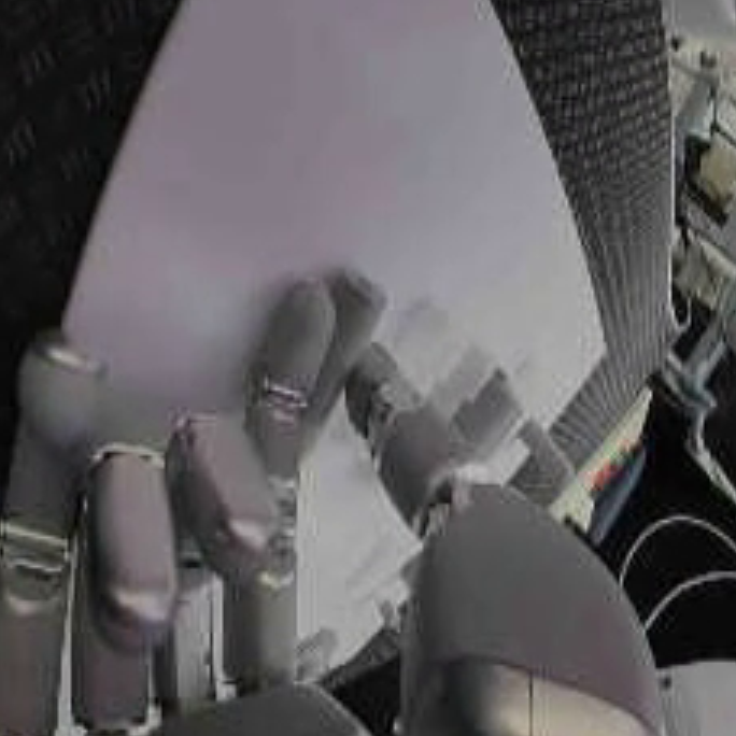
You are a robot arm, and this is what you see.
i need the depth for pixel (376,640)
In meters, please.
0.486 m
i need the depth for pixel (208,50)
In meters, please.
0.073 m
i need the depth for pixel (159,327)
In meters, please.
0.099 m
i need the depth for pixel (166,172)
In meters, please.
0.080 m
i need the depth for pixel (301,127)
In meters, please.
0.096 m
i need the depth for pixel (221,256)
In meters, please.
0.100 m
